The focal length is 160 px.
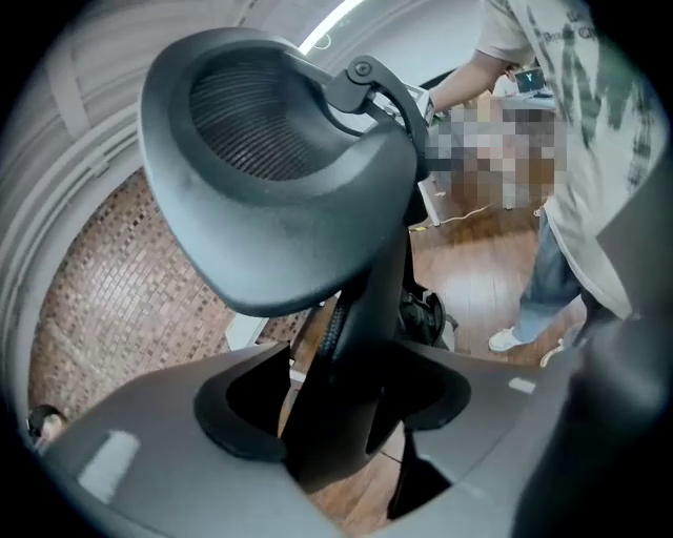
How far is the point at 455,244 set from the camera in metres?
1.138

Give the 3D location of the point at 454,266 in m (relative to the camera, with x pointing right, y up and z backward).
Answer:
(0.896, -0.006, -1.043)

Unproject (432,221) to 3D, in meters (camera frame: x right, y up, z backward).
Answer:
(0.954, 0.444, -1.409)

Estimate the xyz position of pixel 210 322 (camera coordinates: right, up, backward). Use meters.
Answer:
(-1.091, -0.491, -1.117)

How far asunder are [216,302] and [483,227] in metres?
2.355

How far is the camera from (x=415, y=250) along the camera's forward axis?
142.1cm

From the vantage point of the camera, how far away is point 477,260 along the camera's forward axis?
92.2 cm

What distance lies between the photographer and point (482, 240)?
0.968 meters

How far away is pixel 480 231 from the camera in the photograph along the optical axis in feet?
3.335

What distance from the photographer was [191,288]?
1042 millimetres

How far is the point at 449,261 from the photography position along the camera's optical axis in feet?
3.609

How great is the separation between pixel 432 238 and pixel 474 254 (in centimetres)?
45.6

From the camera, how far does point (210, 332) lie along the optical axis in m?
1.101

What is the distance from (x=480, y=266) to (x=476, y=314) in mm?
360

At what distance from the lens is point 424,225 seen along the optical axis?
153.8 cm
